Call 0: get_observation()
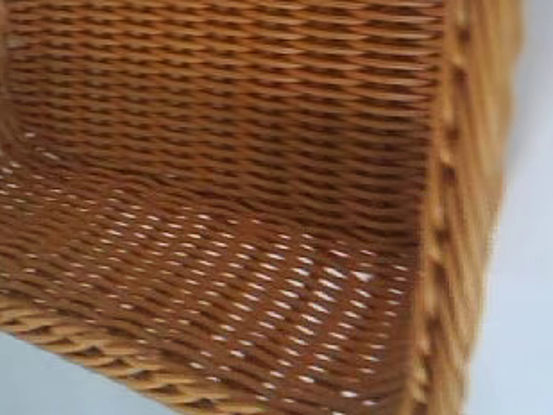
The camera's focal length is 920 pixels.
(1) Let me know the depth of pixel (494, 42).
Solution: I'd say 19.1 centimeters.
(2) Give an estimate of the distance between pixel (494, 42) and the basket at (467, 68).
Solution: roughly 0.8 centimeters
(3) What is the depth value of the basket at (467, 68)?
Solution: Its depth is about 19.6 centimeters.
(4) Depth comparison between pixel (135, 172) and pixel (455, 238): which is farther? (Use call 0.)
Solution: Pixel (135, 172) is further away.
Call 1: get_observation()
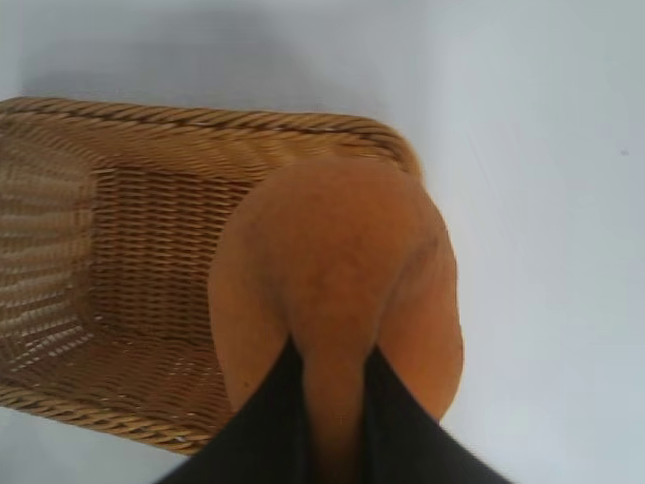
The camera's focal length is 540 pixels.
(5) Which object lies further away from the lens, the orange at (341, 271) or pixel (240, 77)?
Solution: It would be pixel (240, 77).
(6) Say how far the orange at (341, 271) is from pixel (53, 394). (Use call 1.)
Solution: Around 28.3 centimeters.
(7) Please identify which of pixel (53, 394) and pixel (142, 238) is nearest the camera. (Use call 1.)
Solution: It's pixel (53, 394).
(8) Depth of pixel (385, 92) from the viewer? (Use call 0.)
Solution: Around 29.4 centimeters.
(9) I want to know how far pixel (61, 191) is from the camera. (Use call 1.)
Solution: Approximately 36.7 centimeters.
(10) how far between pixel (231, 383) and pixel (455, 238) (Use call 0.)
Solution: I get 9.7 centimeters.
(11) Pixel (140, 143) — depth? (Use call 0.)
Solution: Maybe 36.2 centimeters.
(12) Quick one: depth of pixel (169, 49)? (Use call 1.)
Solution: 36.9 centimeters, roughly.
